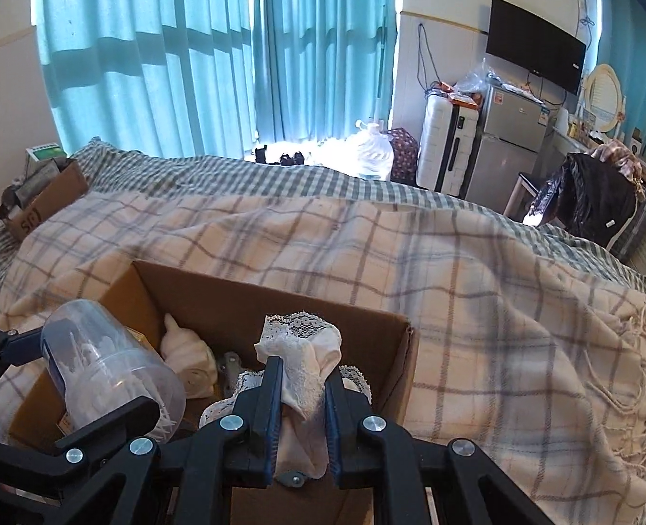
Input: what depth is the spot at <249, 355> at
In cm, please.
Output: 22.7
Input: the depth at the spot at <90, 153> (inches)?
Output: 22.0
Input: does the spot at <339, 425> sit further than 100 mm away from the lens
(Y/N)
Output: N
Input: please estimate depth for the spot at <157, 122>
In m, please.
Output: 1.002
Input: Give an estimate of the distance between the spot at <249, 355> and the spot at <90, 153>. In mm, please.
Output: 741
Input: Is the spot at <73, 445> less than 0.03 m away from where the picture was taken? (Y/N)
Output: N
